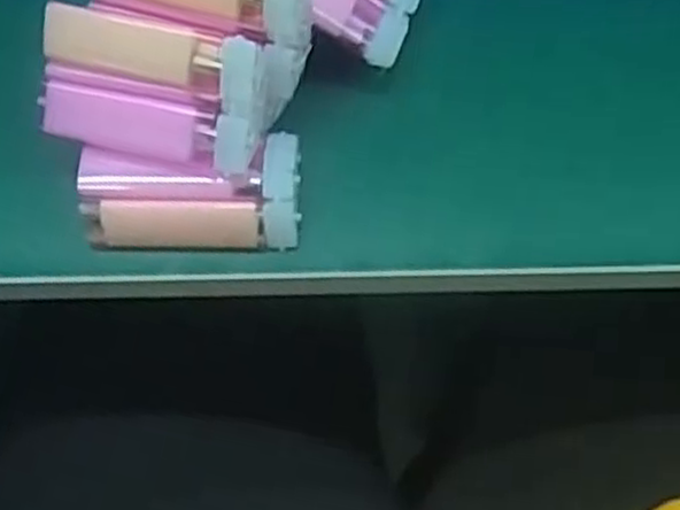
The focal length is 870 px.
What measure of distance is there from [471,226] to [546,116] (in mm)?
51

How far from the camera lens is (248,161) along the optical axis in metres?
0.26

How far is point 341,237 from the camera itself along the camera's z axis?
0.930 feet

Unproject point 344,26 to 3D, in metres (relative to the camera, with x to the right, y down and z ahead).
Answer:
(0.001, -0.072, 0.274)

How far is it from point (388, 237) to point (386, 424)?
20.5 centimetres

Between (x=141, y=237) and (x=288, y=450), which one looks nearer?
(x=141, y=237)

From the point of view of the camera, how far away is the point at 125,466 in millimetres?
403

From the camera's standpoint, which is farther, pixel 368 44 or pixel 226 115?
pixel 368 44

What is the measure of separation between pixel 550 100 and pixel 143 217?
0.15 metres

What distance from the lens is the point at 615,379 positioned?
38.0 cm

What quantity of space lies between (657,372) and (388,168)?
162mm

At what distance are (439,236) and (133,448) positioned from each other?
7.90 inches

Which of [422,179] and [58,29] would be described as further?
[422,179]

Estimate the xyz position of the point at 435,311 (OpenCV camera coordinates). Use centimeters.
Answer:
(4.6, 2.7, 42.1)

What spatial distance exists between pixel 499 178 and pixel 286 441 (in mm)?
217

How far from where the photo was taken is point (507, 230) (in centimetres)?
29.0

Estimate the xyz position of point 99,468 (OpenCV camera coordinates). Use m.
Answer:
(-0.111, 0.098, 0.400)

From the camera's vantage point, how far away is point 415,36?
311mm

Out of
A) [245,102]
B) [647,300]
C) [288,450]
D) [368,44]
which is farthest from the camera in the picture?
[288,450]

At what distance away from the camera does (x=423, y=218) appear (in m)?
0.29

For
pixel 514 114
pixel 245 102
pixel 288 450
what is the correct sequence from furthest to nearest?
pixel 288 450, pixel 514 114, pixel 245 102

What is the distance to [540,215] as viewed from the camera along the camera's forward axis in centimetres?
29.2

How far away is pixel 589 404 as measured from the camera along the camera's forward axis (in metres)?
0.38
